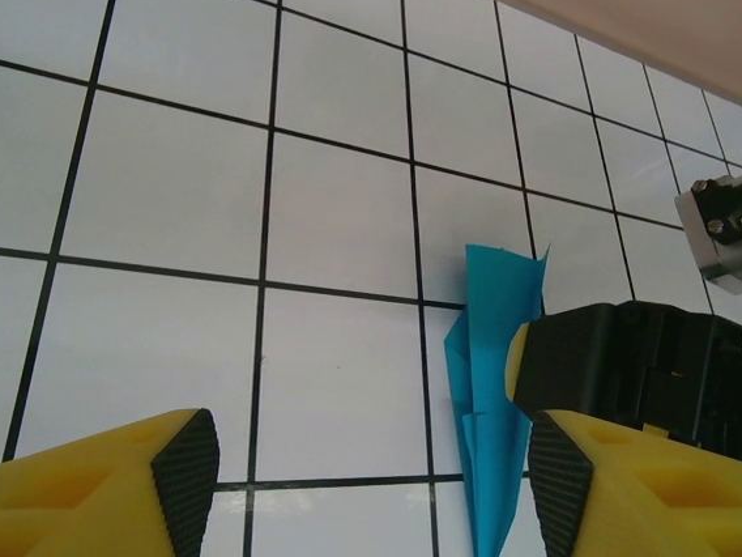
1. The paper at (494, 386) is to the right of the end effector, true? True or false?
true
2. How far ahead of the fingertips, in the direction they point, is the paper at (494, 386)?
That'd be 16.8 centimeters.
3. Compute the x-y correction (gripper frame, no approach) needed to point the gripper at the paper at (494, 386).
Move the gripper 7.4 centimeters right and 13.8 centimeters down.
